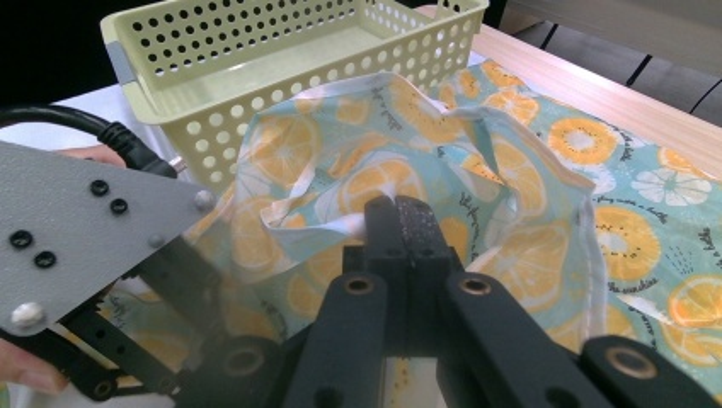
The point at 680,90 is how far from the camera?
57.4 inches
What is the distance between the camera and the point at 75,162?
4.2 inches
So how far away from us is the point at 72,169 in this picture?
4.2 inches
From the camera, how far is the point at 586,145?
11.1 inches
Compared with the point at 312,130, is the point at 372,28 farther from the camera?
Yes
